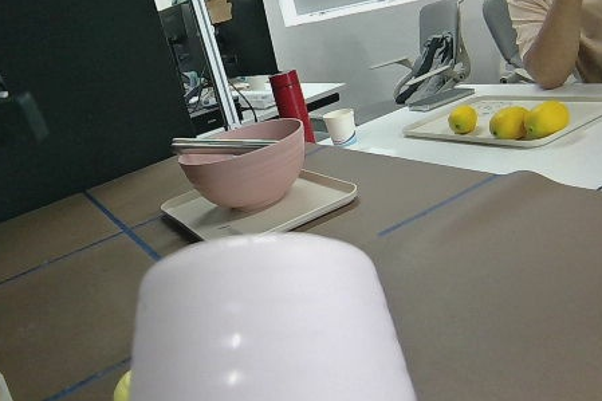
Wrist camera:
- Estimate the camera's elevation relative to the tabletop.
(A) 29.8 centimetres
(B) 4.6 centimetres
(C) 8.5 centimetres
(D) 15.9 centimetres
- A
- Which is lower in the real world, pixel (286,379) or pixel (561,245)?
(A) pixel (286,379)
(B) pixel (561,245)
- B
